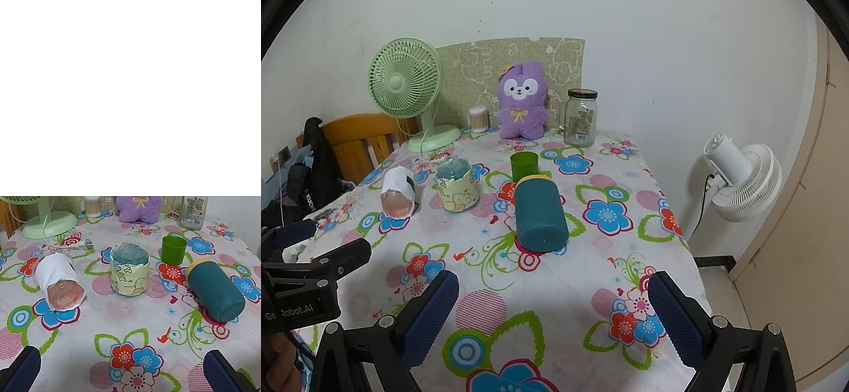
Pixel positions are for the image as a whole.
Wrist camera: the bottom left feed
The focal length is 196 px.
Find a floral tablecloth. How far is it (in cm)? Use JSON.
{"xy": [119, 340], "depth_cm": 26.5}
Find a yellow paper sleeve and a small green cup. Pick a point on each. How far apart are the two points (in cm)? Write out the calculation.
Yellow paper sleeve: at (130, 269), depth ≈ 28.7 cm
Small green cup: at (173, 249), depth ≈ 37.5 cm
Offset across the image ≈ 10.5 cm
Depth offset = 37.5 - 28.7 = 8.8 cm
Distance = √(offset across the image² + depth offset²) = √(10.5² + 8.8²) = 13.7 cm
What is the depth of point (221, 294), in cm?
26.4
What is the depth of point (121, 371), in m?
0.230
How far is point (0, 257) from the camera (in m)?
0.434
